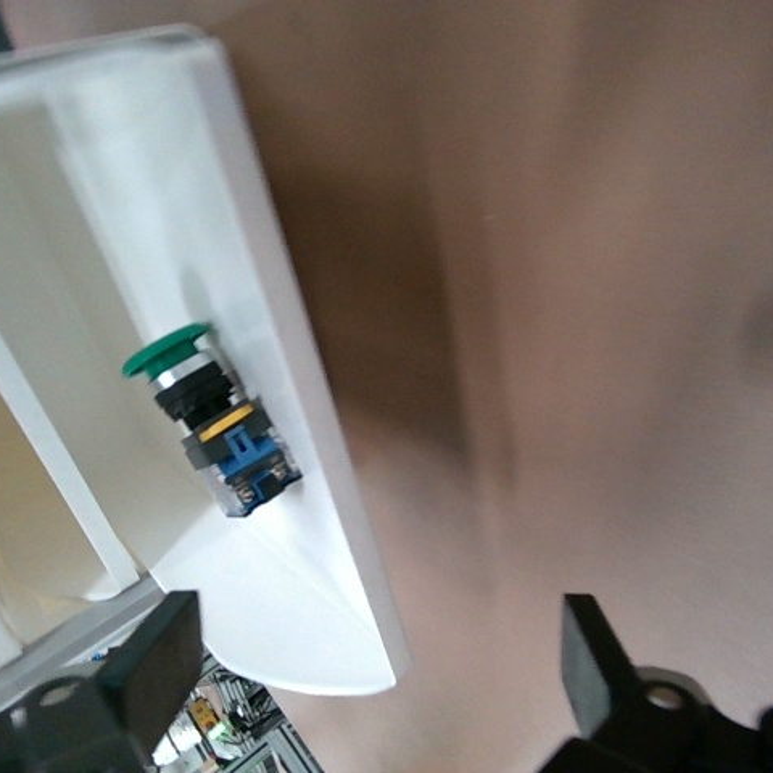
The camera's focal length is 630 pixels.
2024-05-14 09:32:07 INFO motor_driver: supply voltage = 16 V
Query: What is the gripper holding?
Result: Nothing.
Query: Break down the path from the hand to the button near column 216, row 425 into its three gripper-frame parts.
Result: left by 7.4cm / up by 4.1cm / forward by 9.6cm
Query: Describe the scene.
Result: A push-button switch with a green cap and a black and blue body lies in a white plastic bin or tray on the left. A plain, blurry brownish surface fills the right side. Two dark gripper fingers show at the bottom corners, with some cluttered equipment visible near the bottom left.
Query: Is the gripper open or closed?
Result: The gripper is open, with its fingers wide apart.
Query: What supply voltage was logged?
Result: The logged supply voltage was 16 V.
